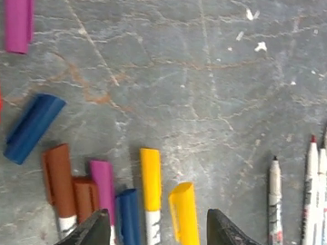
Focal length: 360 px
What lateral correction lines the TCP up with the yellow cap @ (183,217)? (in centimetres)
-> Right 1.4 cm
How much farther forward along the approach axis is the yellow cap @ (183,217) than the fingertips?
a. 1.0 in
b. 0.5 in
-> a
